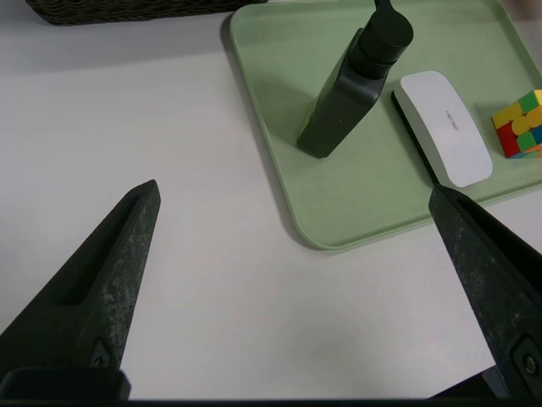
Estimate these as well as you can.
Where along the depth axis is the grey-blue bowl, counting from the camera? Not in frame
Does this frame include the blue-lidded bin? No
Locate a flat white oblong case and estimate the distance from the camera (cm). (442, 125), 36.3 cm
